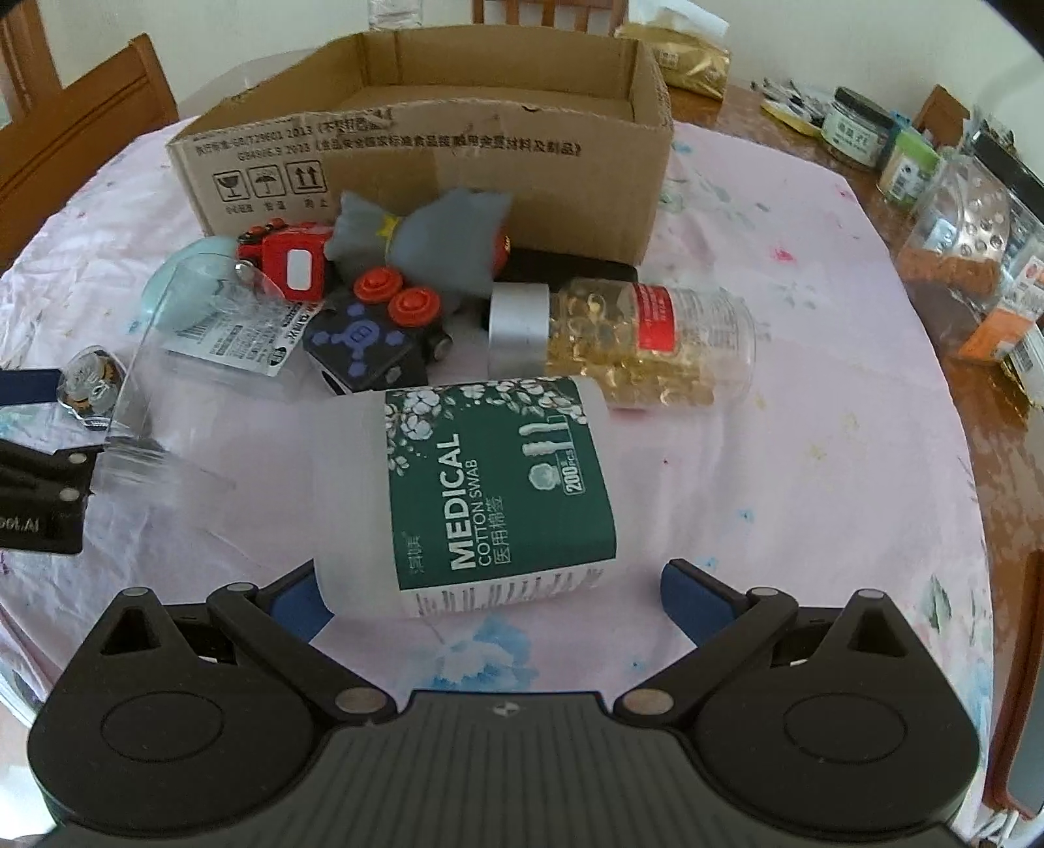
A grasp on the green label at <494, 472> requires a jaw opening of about 2.1 in.
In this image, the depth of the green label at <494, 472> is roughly 4.8 in.
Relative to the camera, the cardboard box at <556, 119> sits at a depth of 6.1 in.
